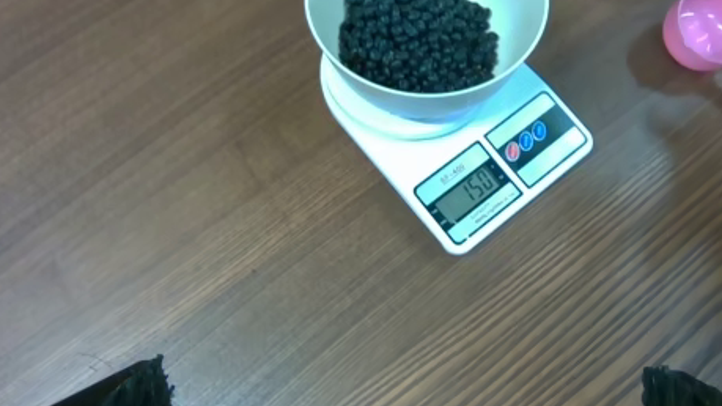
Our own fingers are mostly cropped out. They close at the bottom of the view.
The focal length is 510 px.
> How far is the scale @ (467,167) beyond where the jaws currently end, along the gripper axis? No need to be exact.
Approx. 0.30 m
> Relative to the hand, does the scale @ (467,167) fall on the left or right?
Right
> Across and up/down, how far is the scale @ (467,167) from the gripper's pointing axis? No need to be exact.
0.04 m to the right, 0.07 m down
